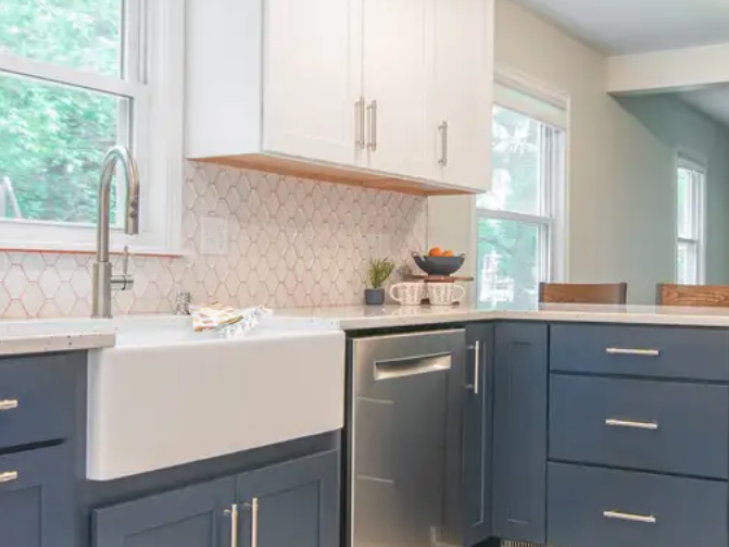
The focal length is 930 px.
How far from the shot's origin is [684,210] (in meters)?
7.46

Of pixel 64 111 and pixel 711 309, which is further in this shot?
pixel 711 309

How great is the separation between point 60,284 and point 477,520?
1.54 metres

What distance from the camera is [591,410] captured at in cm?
301

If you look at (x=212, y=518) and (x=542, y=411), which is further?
(x=542, y=411)

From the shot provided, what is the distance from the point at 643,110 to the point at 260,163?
13.6 ft

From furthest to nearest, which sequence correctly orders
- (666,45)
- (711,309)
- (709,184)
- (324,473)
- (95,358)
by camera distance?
(709,184) > (666,45) > (711,309) > (324,473) > (95,358)

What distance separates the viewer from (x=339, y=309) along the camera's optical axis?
3.32 m

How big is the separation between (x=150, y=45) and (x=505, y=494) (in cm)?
187

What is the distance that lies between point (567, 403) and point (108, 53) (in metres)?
1.82

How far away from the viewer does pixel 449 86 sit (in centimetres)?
366

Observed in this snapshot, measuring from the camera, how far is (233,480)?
2.20 m

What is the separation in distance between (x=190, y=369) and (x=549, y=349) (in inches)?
57.6

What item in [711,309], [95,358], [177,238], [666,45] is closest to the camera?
[95,358]

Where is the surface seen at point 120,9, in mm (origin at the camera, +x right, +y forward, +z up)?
(-727, 2895, 799)

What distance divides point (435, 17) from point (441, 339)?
4.44 ft

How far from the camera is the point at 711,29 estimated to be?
5193 millimetres

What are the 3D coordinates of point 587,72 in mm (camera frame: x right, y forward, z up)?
(1381, 5589, 1241)

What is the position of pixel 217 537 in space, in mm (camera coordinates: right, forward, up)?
(-325, 2163, -600)

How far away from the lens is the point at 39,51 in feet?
8.74

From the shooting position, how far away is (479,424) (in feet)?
10.3

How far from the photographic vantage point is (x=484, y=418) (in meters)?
3.15
